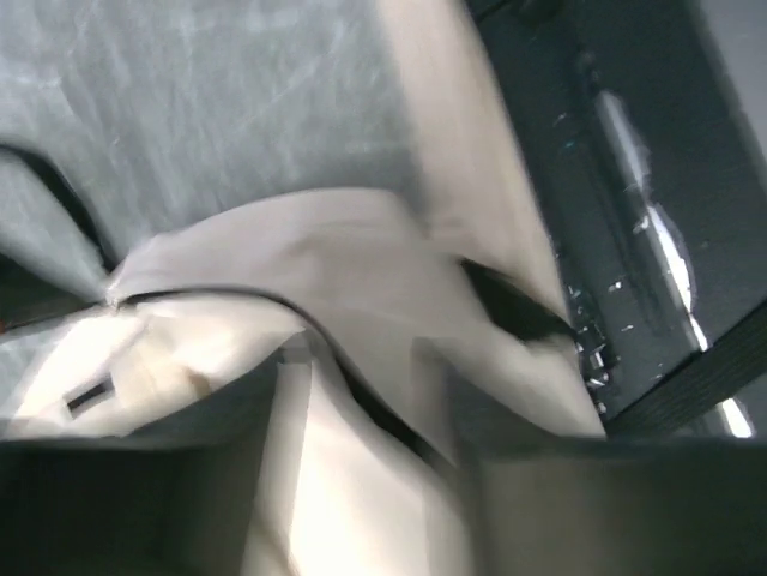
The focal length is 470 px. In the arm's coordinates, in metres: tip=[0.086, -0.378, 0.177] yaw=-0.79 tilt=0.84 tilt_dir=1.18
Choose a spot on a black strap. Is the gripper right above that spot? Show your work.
Black strap: at (714, 375)
Spot straight below the gripper: (475, 292)
Error right in the image ≈ 0.130 m
Error up in the image ≈ -0.038 m
Image right, in the arm's axes = (cos(yaw), sin(yaw)) = (cos(-0.79), sin(-0.79)) = (0.704, -0.710)
Image up, in the arm's axes = (-sin(yaw), cos(yaw)) = (0.710, 0.704)
Move = error right · image right + error up · image up = 0.130 · (0.704, -0.710) + (-0.038) · (0.710, 0.704) = (0.065, -0.119) m
New position = tip + move = (0.086, -0.378) + (0.065, -0.119) = (0.151, -0.497) m
Length of the move = √(0.065² + (-0.119)²) = 0.136 m
Lined up (within 0.02 m)? 0.136 ≥ 0.02, so no
